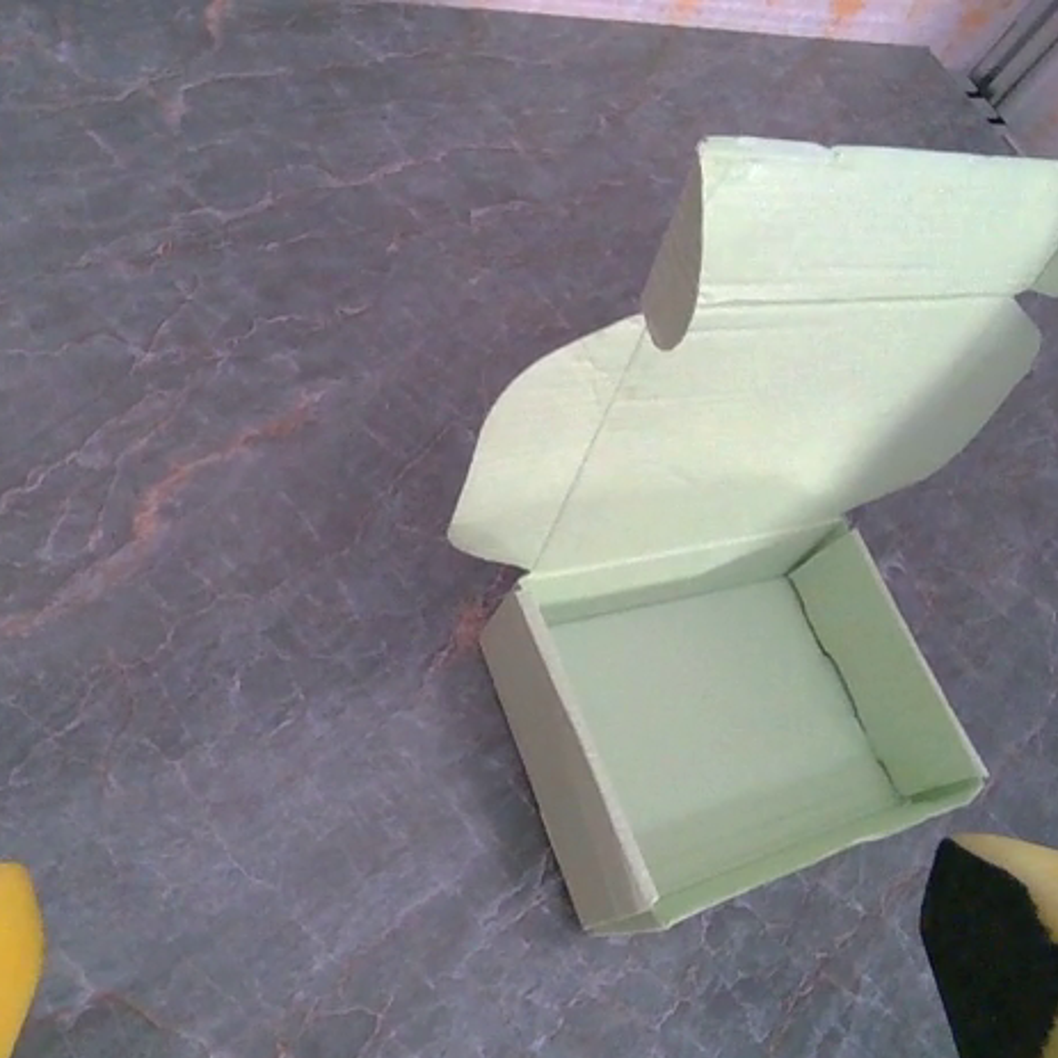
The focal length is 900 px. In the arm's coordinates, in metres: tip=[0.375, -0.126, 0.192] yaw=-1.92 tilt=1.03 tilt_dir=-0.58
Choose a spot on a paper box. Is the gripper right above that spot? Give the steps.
Paper box: at (730, 714)
Spot straight below the gripper: (241, 1004)
Offset right in the image: about 0.164 m
Offset up in the image: about 0.100 m
Image right, in the arm's axes = (cos(yaw), sin(yaw)) = (cos(-1.92), sin(-1.92)) = (-0.342, -0.940)
Image up, in the arm's axes = (-sin(yaw), cos(yaw)) = (0.940, -0.342)
Move = offset right * image right + offset up * image up = 0.164 * (-0.342, -0.940) + 0.100 * (0.940, -0.342) = (0.038, -0.188) m
Goal = tip + move = (0.375, -0.126) + (0.038, -0.188) = (0.413, -0.314) m
Length of the move = sqrt(0.038^2 + (-0.188)^2) = 0.192 m
Lined up (within 0.02 m)? 0.192 >= 0.02, so no
